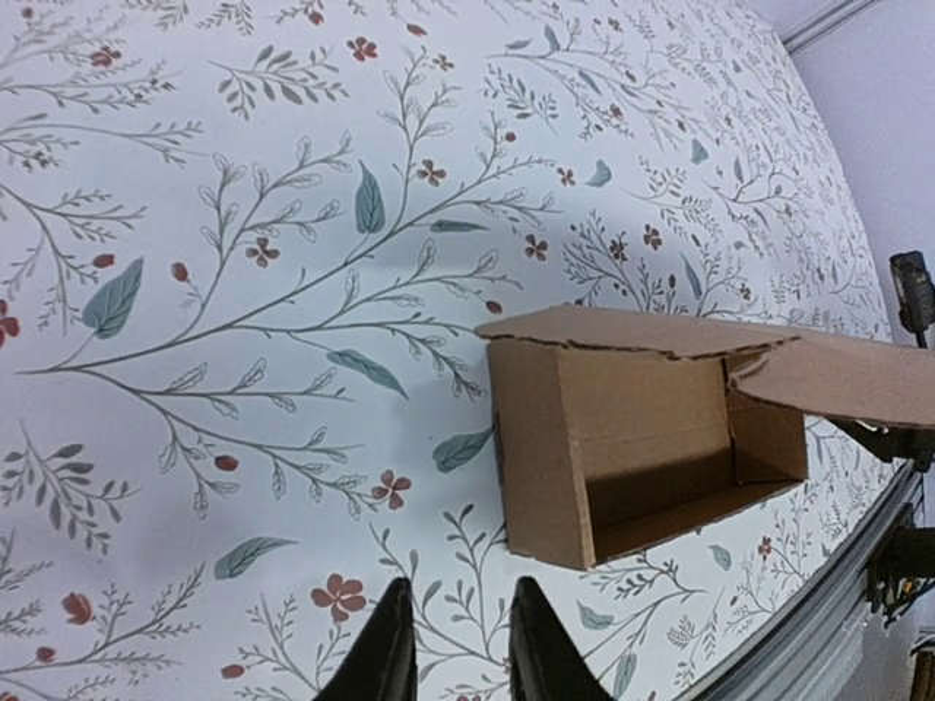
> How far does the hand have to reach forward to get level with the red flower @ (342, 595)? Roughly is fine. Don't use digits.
five centimetres
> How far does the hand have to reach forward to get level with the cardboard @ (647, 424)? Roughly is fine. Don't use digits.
fifteen centimetres
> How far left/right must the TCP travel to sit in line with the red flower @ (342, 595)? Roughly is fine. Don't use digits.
four centimetres left
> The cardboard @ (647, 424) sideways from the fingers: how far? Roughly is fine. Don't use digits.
ten centimetres right
